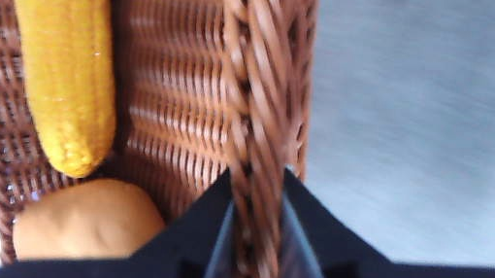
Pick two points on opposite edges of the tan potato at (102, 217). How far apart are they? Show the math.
Real span ~ 6.6 cm
Edge pixels: (15, 220), (161, 216)
Span in pixels = sqrt((161 - 15)**2 + (220 - 216)**2) = 146 px
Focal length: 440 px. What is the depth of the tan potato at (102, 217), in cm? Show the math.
Distance from the camera = focal length * real span / span in pixels = 440 * 6.6 / 146 = 19.9 cm
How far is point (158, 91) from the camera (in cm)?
20.7
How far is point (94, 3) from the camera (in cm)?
19.9
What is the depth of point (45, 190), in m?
0.233
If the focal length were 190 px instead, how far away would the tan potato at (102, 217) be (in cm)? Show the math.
Distance from the camera = focal length * real span / span in pixels = 190 * 6.6 / 146 = 8.6 cm
